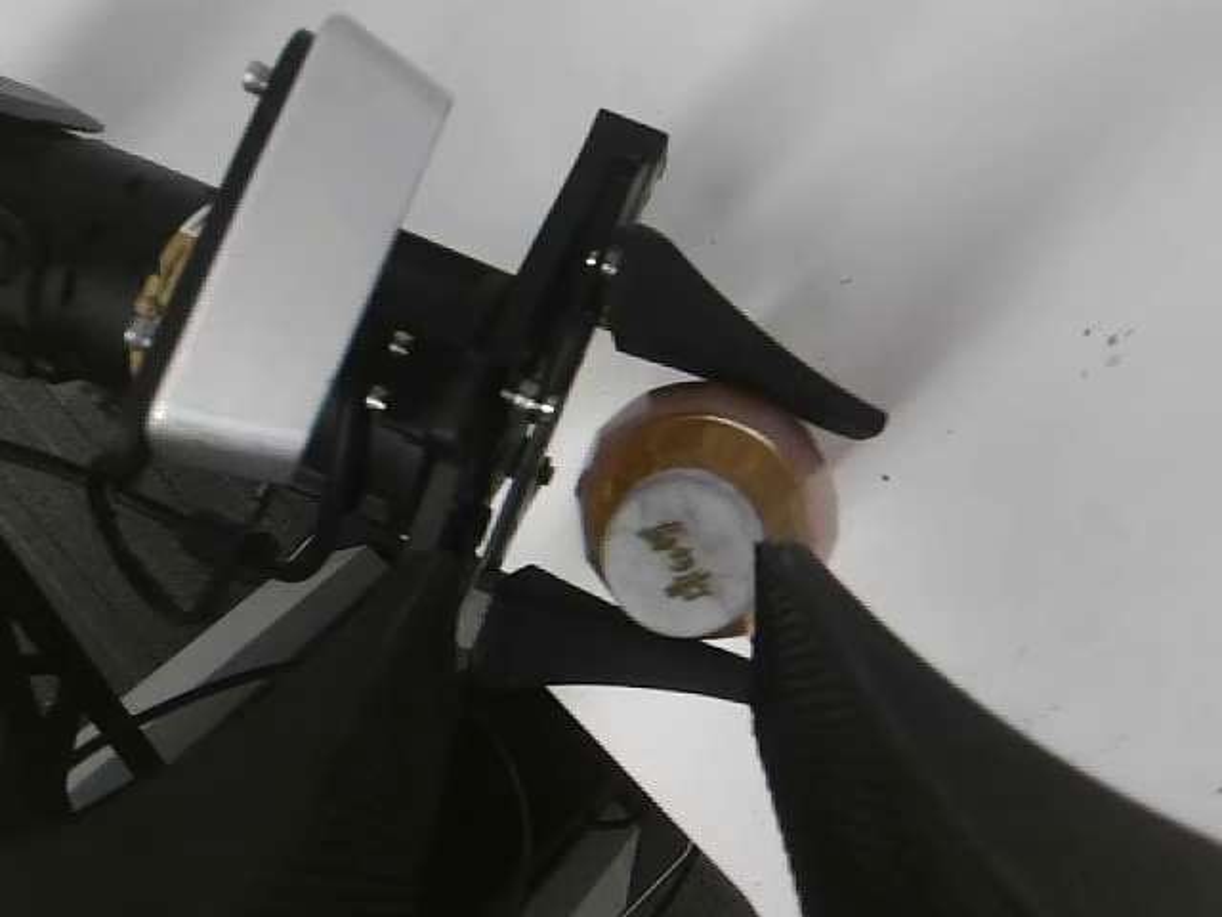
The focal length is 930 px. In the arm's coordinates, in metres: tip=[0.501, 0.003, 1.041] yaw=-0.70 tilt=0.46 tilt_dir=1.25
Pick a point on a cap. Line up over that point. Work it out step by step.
Cap: at (682, 556)
Where the gripper would land: (652, 560)
Offset right in the picture: about 0.006 m
Offset up in the picture: about 0.001 m
Picture right, in the arm's axes = (cos(yaw), sin(yaw)) = (cos(-0.70), sin(-0.70)) = (0.765, -0.644)
Picture up, in the arm's axes = (-sin(yaw), cos(yaw)) = (0.644, 0.765)
Move = offset right * picture right + offset up * picture up = 0.006 * (0.765, -0.644) + 0.001 * (0.644, 0.765) = (0.005, -0.003) m
New position = tip + move = (0.501, 0.003) + (0.005, -0.003) = (0.506, 0.000) m
Distance to move = sqrt(0.005^2 + (-0.003)^2) = 0.006 m
Lined up to begin with (within 0.02 m)? 0.006 < 0.02, so yes
